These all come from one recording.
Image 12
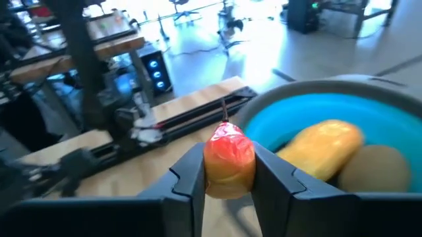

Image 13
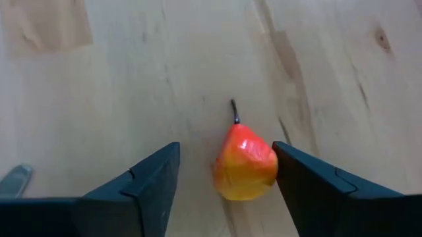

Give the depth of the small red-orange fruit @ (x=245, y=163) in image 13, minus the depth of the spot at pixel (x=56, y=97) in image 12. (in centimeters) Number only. -127.2
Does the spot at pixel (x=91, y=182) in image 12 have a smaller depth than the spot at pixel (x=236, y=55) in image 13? no
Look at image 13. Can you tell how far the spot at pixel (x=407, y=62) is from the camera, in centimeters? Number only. 13.5
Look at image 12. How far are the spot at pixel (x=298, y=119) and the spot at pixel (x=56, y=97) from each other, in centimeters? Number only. 154.2
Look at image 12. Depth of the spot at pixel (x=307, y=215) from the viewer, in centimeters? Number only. 5.2
